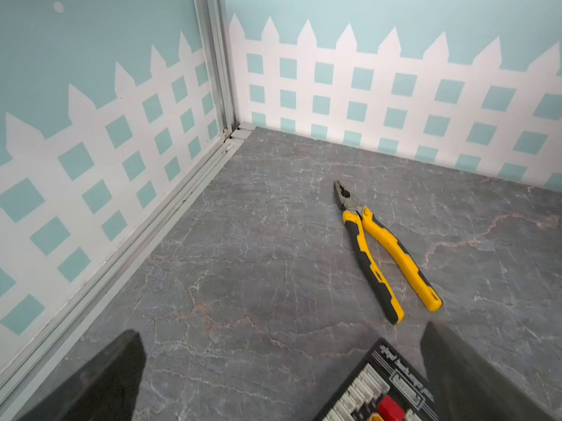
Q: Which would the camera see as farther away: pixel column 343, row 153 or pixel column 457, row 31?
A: Pixel column 343, row 153
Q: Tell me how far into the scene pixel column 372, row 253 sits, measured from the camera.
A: 315 mm
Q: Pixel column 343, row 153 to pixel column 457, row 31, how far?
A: 202 mm
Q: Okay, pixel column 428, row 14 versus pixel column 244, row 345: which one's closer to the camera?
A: Pixel column 244, row 345
